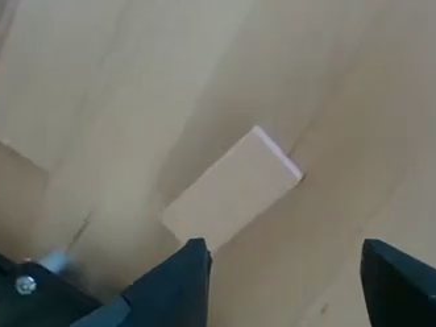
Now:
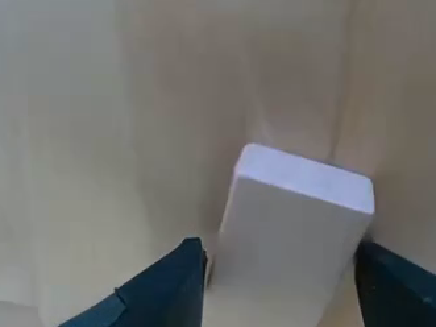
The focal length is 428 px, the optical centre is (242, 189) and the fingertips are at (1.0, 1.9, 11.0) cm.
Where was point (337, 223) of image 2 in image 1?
[282, 179]
